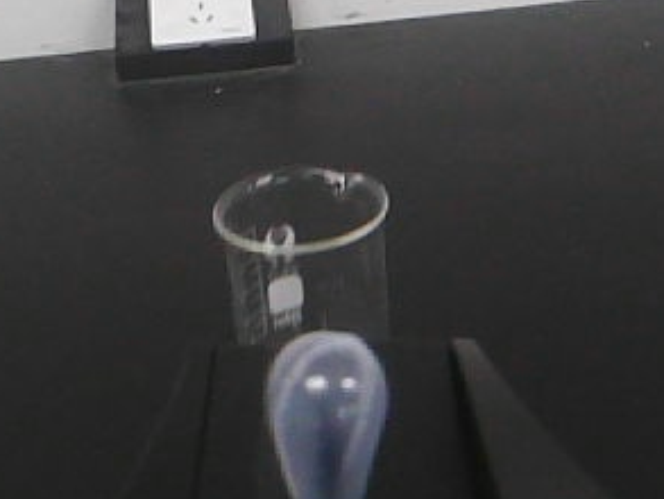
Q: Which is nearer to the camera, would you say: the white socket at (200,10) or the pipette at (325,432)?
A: the pipette
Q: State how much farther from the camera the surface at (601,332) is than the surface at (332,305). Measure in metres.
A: roughly 0.079 meters
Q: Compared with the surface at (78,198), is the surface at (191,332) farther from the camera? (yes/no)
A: no
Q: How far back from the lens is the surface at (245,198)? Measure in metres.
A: roughly 0.500 meters
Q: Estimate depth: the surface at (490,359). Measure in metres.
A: roughly 0.534 meters
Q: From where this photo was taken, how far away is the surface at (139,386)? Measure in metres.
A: roughly 0.537 meters
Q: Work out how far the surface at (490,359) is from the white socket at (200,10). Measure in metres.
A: roughly 0.491 meters
